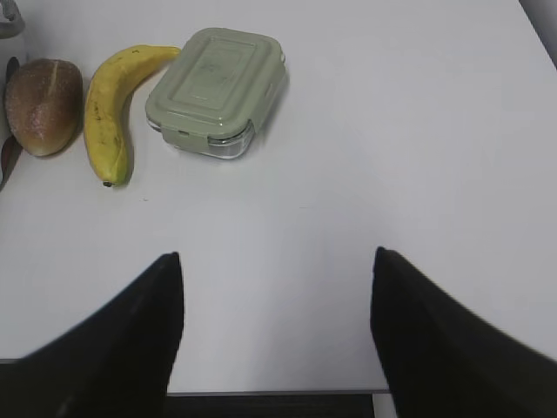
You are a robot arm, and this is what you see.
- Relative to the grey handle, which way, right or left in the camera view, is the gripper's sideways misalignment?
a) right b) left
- a
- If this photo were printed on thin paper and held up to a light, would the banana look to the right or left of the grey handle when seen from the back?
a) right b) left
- b
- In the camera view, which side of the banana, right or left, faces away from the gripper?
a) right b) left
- b
